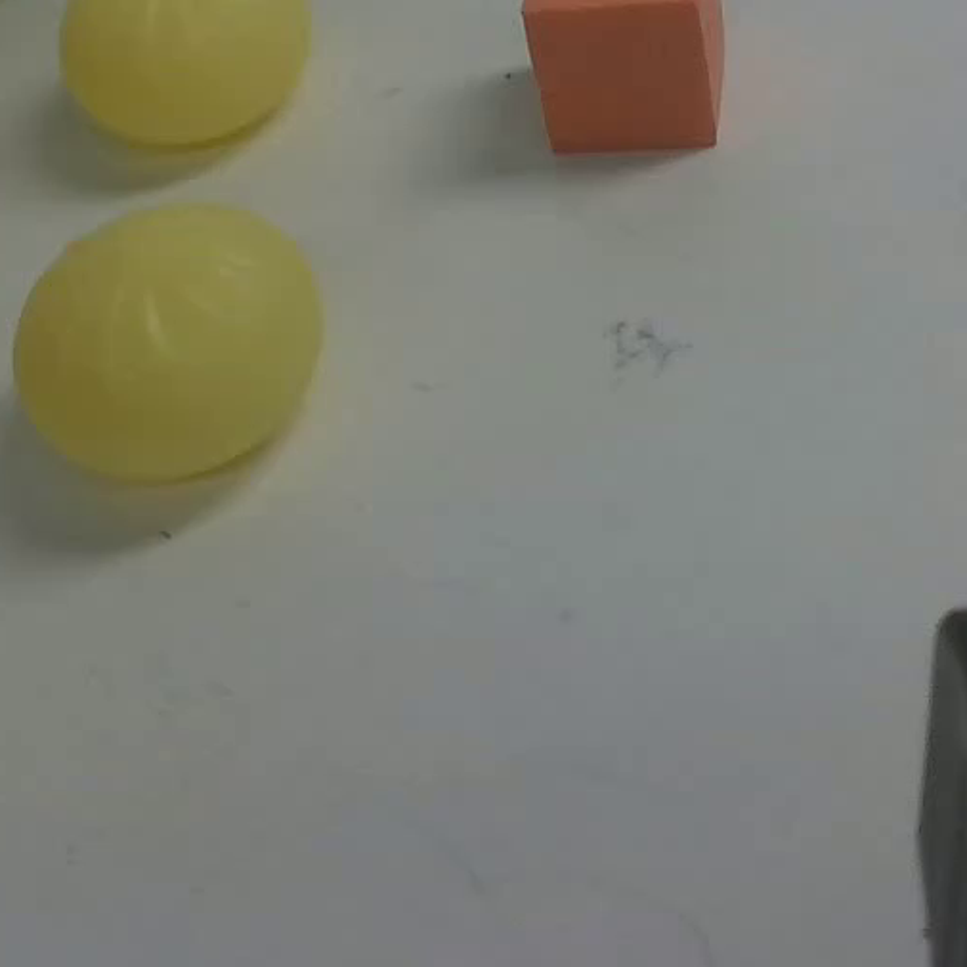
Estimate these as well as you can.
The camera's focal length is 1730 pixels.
[request] Across, is the pale yellow dome-shaped bun @ [171, 312] bigger than 2.5 centimetres? True or false?
[reply] True
